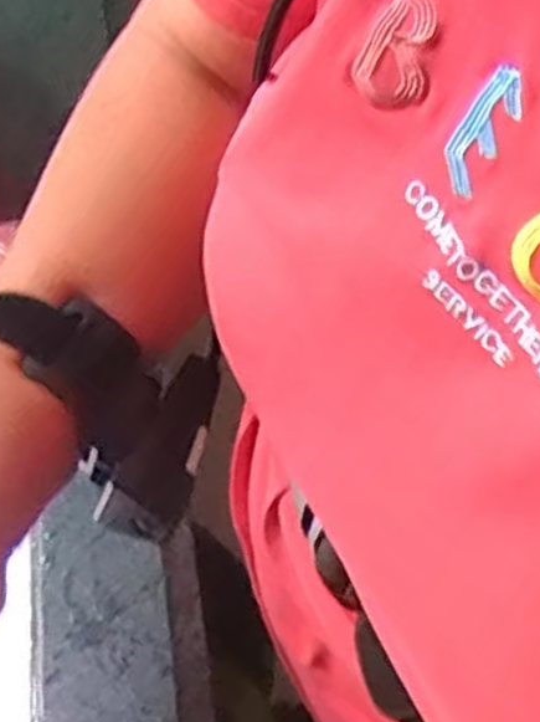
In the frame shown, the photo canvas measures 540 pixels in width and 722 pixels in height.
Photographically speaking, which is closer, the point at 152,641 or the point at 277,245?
the point at 277,245

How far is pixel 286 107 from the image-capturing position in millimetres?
254

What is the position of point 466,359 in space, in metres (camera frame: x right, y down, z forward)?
(0.047, 0.000, 0.233)

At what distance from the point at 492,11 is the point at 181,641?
0.356 m

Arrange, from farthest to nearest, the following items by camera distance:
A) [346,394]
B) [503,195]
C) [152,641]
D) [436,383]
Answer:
[152,641] → [346,394] → [436,383] → [503,195]

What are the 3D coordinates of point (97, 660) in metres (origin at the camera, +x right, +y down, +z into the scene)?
(-0.081, 0.140, 0.468)

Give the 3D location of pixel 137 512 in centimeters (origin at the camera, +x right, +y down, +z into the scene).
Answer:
(-4.8, 5.5, 35.9)

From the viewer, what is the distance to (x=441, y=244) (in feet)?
0.749

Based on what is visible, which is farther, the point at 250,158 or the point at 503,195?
the point at 250,158

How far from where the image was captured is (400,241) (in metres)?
0.239

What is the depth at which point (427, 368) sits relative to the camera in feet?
0.799

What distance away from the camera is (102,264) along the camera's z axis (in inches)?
13.55

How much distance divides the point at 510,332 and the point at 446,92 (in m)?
0.057

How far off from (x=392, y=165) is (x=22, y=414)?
161 millimetres

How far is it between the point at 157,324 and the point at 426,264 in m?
0.150

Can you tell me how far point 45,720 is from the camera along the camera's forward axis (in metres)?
0.452

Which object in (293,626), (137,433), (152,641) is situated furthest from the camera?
(152,641)

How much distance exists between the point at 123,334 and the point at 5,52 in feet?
1.576

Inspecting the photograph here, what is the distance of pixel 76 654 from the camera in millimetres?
469

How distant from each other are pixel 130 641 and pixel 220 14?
296 millimetres

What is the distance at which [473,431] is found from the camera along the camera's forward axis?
0.763 ft

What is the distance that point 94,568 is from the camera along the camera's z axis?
1.614 ft
